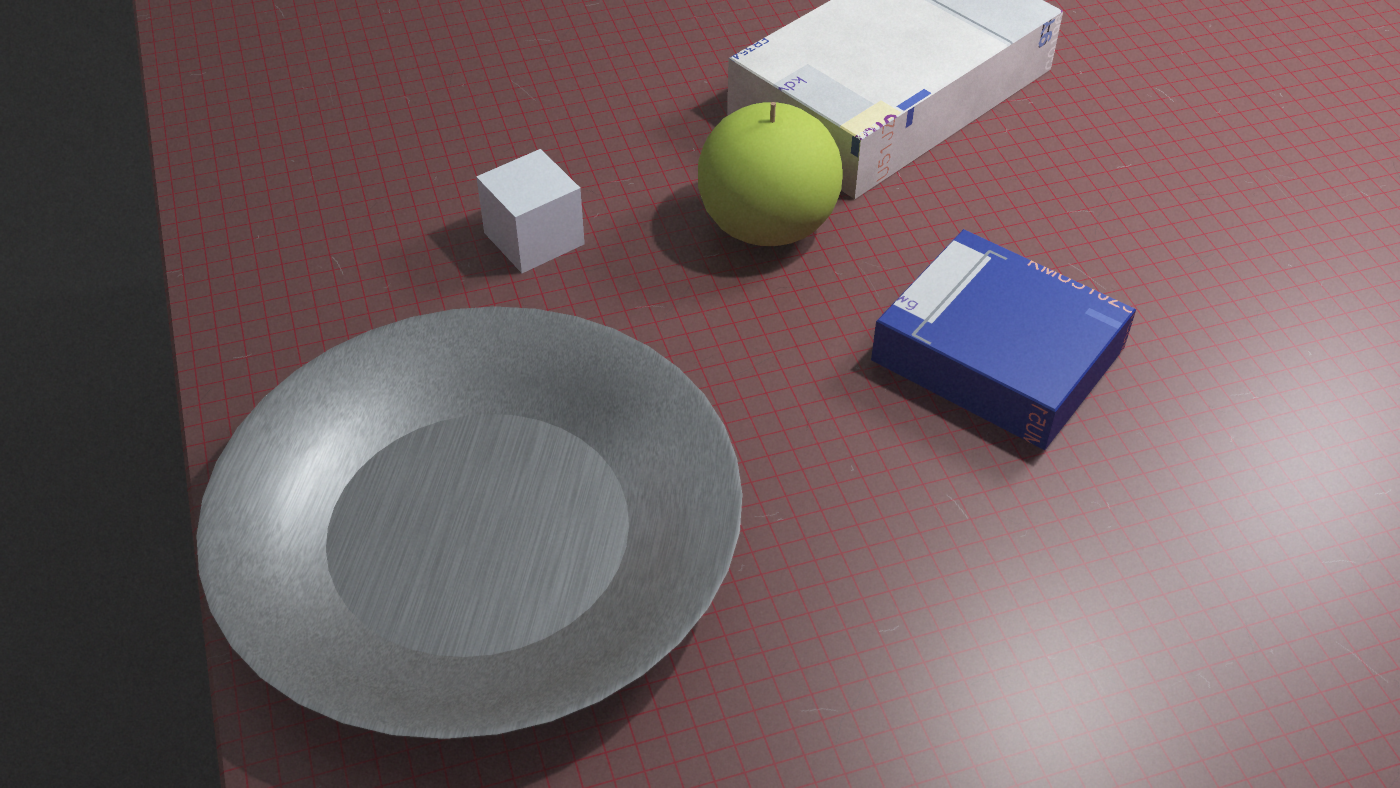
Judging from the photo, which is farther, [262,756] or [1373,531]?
[1373,531]

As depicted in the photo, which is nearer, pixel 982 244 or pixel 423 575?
pixel 423 575

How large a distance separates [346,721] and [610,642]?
0.335ft

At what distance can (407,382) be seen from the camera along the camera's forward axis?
0.662 metres

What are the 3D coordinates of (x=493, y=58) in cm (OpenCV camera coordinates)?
(-11.7, -19.1, 84.5)

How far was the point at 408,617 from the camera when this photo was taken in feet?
1.932

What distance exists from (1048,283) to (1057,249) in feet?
0.203

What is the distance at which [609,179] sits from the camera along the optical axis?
77.4cm

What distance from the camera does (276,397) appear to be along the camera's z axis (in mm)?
640

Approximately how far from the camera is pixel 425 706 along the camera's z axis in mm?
547

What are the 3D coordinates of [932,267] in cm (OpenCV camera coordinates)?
(10.8, -5.9, 69.1)

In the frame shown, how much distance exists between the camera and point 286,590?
0.589 metres

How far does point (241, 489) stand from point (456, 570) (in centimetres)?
9.6

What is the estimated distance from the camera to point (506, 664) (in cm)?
57.1

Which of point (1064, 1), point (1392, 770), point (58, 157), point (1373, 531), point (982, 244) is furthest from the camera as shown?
point (58, 157)

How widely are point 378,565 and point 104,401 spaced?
1.076 meters

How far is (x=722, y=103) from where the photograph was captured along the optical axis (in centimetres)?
81.8
